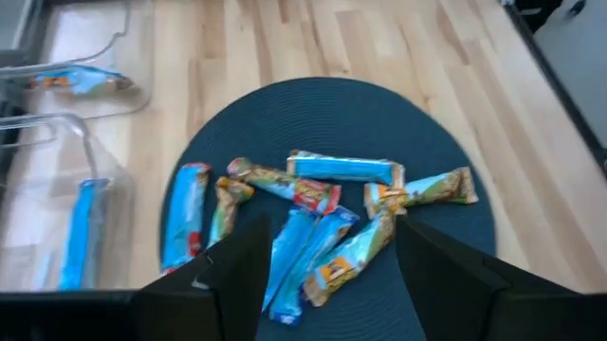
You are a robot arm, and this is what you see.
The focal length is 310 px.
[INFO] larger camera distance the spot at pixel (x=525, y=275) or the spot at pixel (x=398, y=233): the spot at pixel (x=398, y=233)
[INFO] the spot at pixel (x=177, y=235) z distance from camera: 31.8 cm
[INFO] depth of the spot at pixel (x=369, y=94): 41.7 cm
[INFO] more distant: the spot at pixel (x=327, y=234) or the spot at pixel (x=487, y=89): the spot at pixel (x=487, y=89)
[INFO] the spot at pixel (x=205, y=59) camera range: 44.7 cm
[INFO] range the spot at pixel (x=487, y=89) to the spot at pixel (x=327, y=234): 31.3 cm
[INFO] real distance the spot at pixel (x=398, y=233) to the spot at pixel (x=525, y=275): 4.1 cm
